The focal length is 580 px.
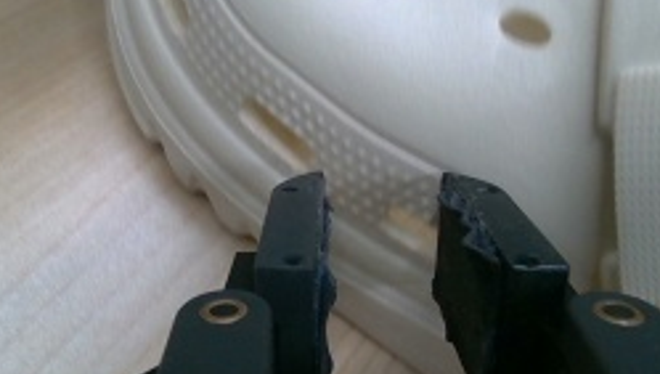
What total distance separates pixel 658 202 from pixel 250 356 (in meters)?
0.08

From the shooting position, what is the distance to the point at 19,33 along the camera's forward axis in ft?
0.47

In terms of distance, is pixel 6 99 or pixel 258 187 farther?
pixel 6 99

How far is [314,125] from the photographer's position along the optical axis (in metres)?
0.10

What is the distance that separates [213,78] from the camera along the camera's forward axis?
0.11 meters

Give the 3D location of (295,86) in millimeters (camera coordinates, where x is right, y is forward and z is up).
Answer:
(-6, 104, 18)

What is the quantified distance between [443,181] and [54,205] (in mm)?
87

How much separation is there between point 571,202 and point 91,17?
127mm

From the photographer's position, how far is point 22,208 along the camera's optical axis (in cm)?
12.5

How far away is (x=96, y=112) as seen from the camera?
0.14 meters

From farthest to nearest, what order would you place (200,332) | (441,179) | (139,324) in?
(139,324)
(441,179)
(200,332)

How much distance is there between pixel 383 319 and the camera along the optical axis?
0.404 feet

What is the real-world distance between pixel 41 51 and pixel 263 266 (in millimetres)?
104

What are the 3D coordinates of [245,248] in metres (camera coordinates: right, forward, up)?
(-0.020, 0.138, -0.015)

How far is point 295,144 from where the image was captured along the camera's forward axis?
11.3 centimetres

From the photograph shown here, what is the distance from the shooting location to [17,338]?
4.48 inches

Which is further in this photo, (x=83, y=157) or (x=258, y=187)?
(x=83, y=157)

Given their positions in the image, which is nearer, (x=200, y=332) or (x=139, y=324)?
(x=200, y=332)

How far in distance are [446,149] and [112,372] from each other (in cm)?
8.1

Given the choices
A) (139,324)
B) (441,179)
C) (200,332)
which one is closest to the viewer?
(200,332)

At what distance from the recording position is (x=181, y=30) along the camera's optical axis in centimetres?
11.7

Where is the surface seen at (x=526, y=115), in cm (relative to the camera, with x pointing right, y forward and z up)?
(3.3, 9.9, 1.2)

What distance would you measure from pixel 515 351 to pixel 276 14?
0.07 meters
